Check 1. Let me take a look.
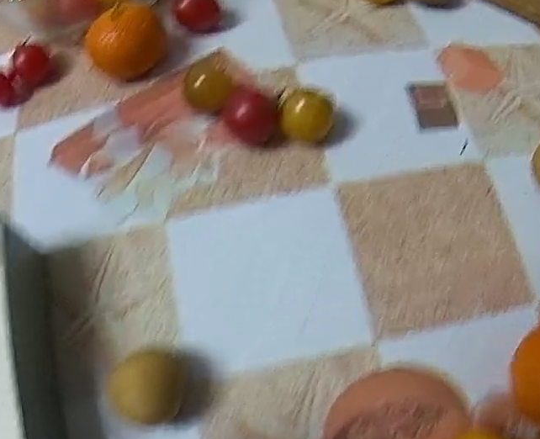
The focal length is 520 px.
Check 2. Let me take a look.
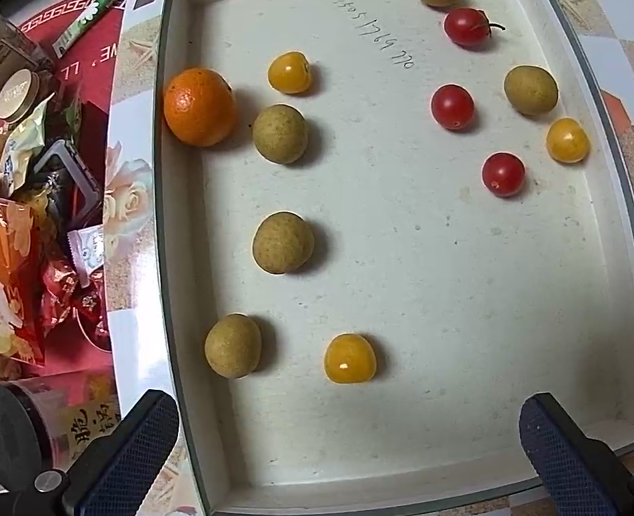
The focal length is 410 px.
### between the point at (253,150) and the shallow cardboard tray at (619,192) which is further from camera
The point at (253,150)

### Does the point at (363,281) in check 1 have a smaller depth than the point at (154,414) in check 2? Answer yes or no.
No

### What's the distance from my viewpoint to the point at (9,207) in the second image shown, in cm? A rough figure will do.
31 cm

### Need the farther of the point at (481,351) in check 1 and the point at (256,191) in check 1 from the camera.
The point at (256,191) in check 1

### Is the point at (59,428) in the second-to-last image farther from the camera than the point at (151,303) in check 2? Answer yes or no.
No

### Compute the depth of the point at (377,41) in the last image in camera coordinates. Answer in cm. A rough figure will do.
20 cm

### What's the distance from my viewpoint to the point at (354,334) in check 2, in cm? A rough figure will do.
17 cm

